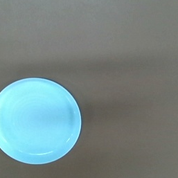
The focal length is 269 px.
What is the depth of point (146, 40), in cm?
51.7
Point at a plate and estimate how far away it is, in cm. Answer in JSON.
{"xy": [35, 121], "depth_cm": 55.8}
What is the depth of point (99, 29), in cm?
51.2
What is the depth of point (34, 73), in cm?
53.5
